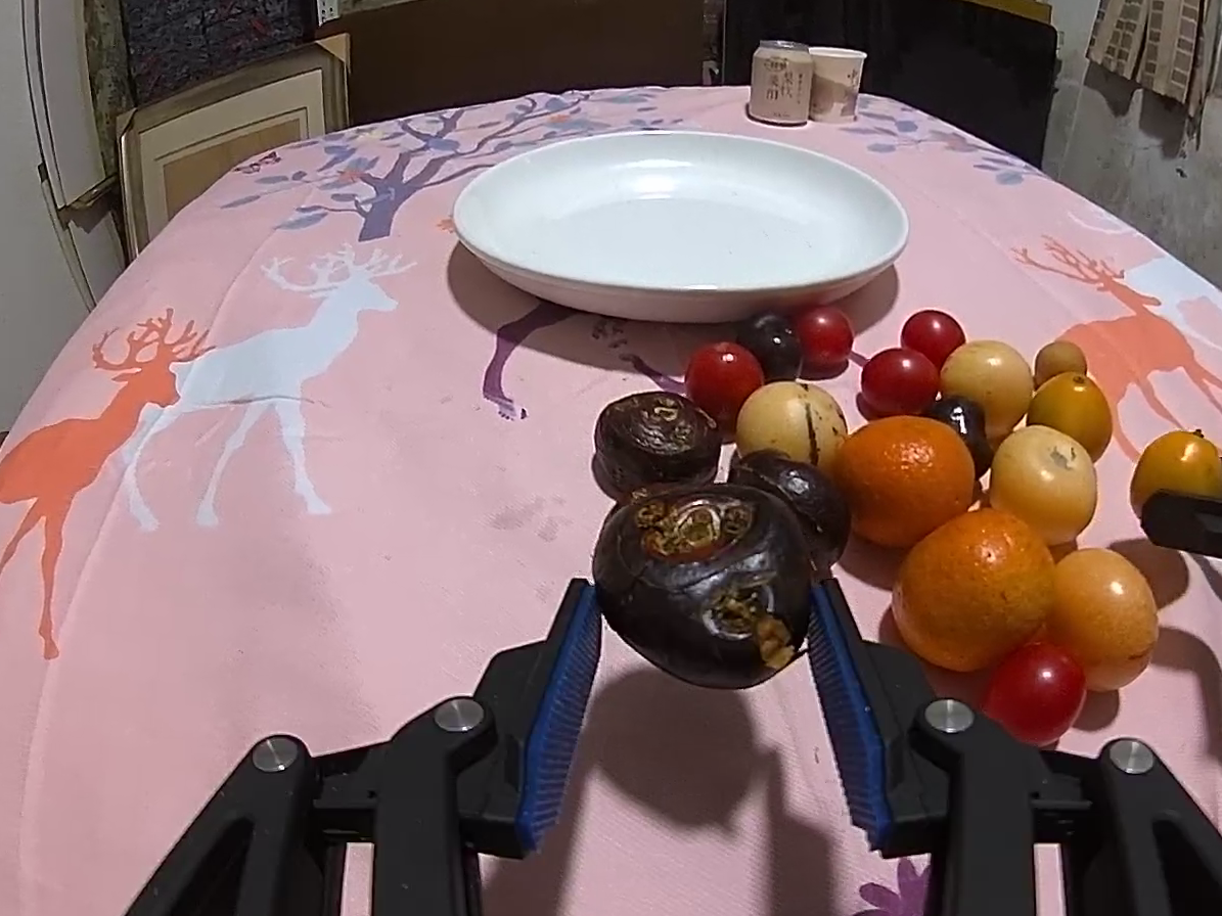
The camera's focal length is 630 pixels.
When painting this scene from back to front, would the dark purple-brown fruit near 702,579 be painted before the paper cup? No
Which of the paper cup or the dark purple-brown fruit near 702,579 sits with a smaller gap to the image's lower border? The dark purple-brown fruit
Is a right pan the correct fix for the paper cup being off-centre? Yes
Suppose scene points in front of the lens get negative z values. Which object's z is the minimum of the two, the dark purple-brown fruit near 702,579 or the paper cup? The paper cup
